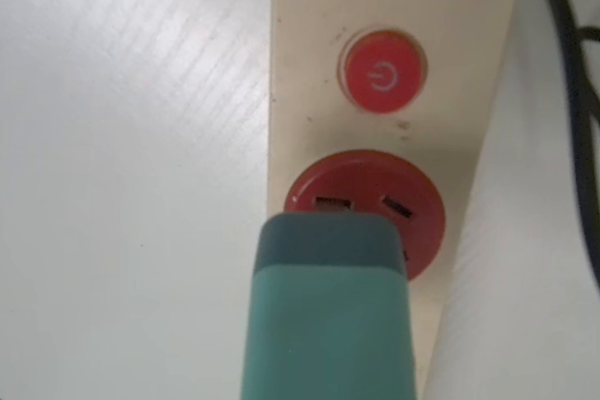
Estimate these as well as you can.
Operator: What would you say the width of the red button is? A rough figure will do. Say it as you would aloud.
Robot: Sixteen millimetres
